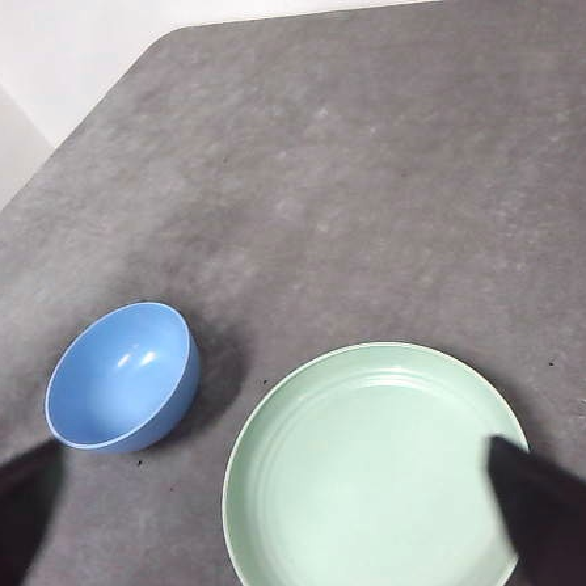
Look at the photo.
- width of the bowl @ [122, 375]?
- It measures about 5.2 inches.
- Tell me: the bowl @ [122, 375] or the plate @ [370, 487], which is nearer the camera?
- The plate is nearer the lens.
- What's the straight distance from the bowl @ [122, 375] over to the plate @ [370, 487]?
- The distance is about 9.9 inches.
